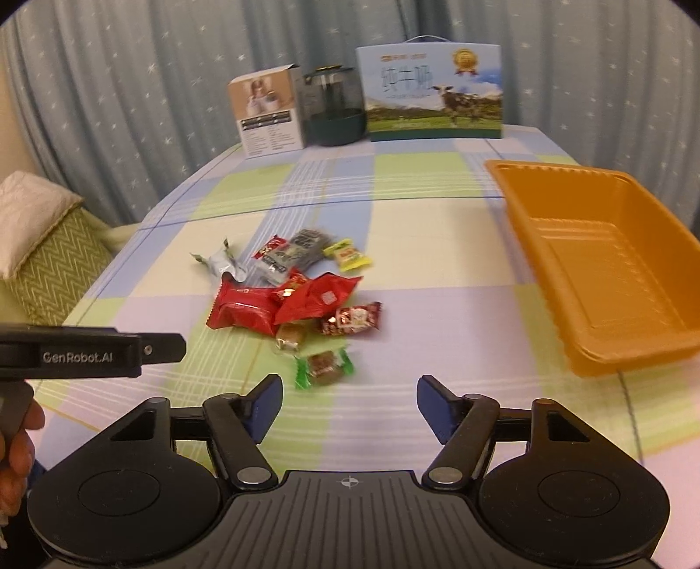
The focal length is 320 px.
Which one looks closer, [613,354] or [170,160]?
[613,354]

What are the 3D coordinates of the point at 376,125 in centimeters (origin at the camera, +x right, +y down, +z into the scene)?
(5.4, -34.8, 57.6)

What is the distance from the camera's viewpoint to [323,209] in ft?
1.36

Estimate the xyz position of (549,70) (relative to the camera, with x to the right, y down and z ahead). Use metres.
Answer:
(0.509, -0.593, 0.555)

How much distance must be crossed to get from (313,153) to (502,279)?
0.47 meters

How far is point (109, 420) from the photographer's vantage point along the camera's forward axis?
8.66 inches

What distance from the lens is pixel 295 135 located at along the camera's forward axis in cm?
60.9

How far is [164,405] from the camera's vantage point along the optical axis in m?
0.08

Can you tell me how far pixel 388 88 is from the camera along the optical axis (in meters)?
0.52

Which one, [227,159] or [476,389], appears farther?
[227,159]

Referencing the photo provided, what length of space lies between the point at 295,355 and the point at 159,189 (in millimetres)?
1127

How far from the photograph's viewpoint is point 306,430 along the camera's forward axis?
20.4cm

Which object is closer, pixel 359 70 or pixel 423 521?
pixel 423 521

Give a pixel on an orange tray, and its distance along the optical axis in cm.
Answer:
(604, 263), 26.8 cm

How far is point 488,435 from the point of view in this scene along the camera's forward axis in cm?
7.2

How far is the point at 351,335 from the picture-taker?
257 millimetres

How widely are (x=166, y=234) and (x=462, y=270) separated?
0.43 meters

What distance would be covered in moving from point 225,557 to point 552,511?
0.06 meters
